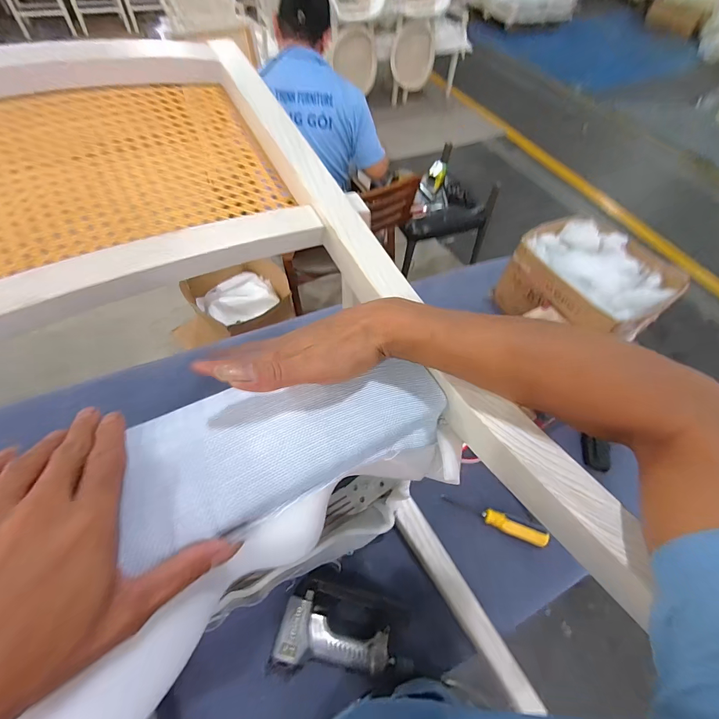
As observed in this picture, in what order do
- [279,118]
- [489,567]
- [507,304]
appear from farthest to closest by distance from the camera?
[507,304], [489,567], [279,118]

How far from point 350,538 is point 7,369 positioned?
198.8 cm

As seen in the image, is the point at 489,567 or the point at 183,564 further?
the point at 489,567

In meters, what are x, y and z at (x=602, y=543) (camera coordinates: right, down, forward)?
(0.152, 0.115, 0.225)

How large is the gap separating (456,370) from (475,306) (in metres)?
0.823

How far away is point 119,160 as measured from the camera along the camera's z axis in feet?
1.254

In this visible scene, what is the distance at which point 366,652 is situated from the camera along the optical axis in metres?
0.552

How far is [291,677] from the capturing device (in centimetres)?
54.6

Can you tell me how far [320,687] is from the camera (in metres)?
0.543

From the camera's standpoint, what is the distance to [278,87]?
46.68 inches

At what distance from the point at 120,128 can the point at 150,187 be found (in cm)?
9.1

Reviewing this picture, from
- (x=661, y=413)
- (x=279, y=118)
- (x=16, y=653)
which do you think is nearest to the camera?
(x=16, y=653)

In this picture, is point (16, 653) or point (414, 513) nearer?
point (16, 653)

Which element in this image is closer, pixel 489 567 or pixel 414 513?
pixel 414 513

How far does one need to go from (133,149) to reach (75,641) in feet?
1.448

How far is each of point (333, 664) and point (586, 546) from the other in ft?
1.666

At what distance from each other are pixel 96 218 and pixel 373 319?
0.986 feet

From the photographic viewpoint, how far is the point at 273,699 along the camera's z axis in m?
0.536

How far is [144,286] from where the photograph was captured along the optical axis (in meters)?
1.714

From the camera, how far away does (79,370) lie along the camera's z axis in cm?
179.5

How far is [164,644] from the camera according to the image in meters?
0.208

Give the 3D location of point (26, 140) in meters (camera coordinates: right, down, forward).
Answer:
(-0.340, -0.224, 0.367)

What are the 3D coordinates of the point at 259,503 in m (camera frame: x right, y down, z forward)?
(-0.067, 0.097, 0.243)
